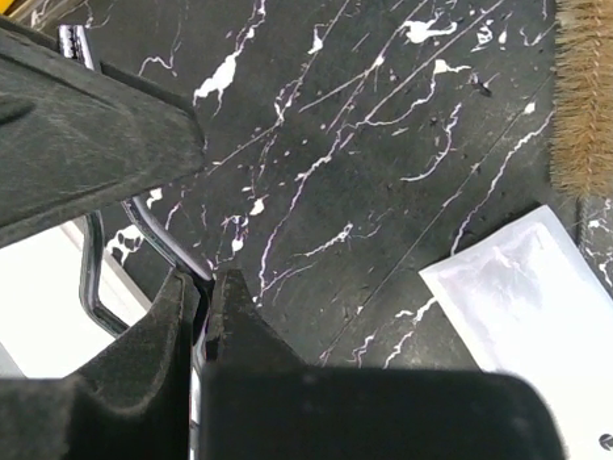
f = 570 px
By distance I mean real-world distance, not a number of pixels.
Query: How much is the distance from the spot at (235, 141) to the spot at (156, 279)? Use a full sentence.
Result: From the spot at (235, 141) to the spot at (156, 279) it is 0.089 meters.
Query: The spot at (235, 141) vs the spot at (13, 238), which is nearer the lens? Use a full sentence.
Result: From the camera's viewpoint, the closer of the spot at (235, 141) and the spot at (13, 238) is the spot at (13, 238).
Query: How do the spot at (580, 218) and the spot at (156, 279) compare, which is closer to the camera? Use a full sentence.
Result: Comparing the spot at (580, 218) and the spot at (156, 279), the smaller distance from the camera belongs to the spot at (580, 218).
Query: Depth to the spot at (612, 143), please. Use a full sentence.
Result: In camera coordinates, the spot at (612, 143) has a depth of 0.228 meters.
Query: Checking: how far is the spot at (465, 180) from my camera right now? Use a full sentence.
Result: The range from the camera to the spot at (465, 180) is 0.250 meters.
